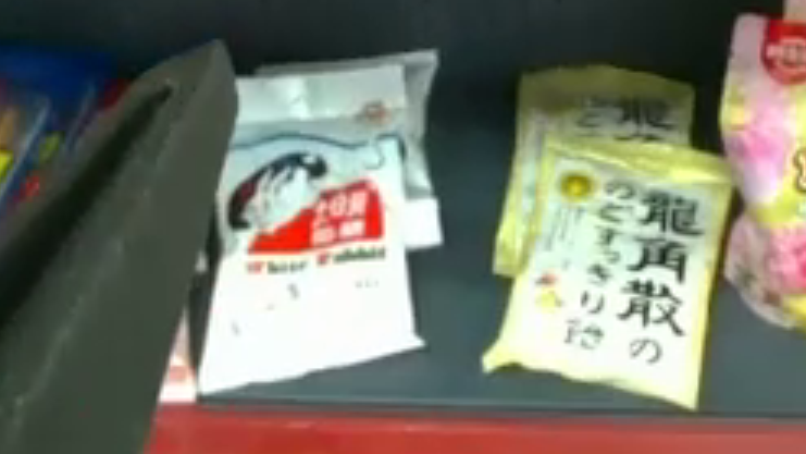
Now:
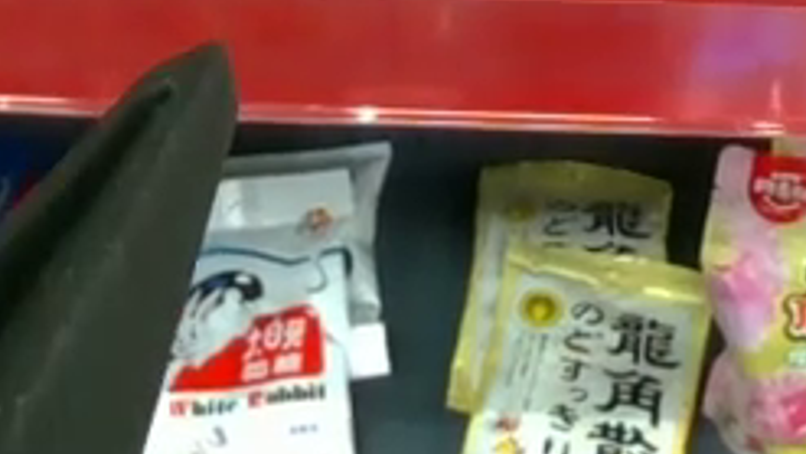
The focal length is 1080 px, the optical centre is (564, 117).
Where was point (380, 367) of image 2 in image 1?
[432, 238]
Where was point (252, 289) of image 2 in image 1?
[318, 168]
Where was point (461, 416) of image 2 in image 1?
[506, 279]
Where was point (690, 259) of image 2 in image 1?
[711, 141]
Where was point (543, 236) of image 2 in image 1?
[577, 128]
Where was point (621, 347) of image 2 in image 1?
[650, 218]
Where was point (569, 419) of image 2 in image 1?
[604, 276]
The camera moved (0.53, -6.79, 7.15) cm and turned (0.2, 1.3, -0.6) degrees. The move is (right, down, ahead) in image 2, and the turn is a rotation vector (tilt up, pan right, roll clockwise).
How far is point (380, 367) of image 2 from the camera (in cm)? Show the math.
Same point in image 1: (432, 238)
Lens distortion: small
Corrected for the turn = (432, 238) rotated by (-0.2, -1.3, 0.6) degrees = (406, 241)
Disparity in y = 241 - 367 = -126 px
Pixels from centre = 241 - 117 = 124 px
Depth = (focal length · move down - pixels from centre · move ahead) / disparity = (1080 · (-6.79) - 124 · 7.15) / (-126) = (-7333.2 - 886.6) / (-126) = -8219.8 / (-126) = 65.2 cm
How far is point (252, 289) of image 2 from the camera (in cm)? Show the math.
Same point in image 1: (318, 168)
Lens distortion: small
Corrected for the turn = (318, 168) rotated by (-0.2, -1.3, 0.6) degrees = (291, 169)
Disparity in y = 169 - 289 = -120 px
Pixels from centre = 169 - 117 = 52 px
Depth = (focal length · move down - pixels from centre · move ahead) / disparity = (1080 · (-6.79) - 52 · 7.15) / (-120) = (-7333.2 - 371.8) / (-120) = -7705 / (-120) = 64.2 cm
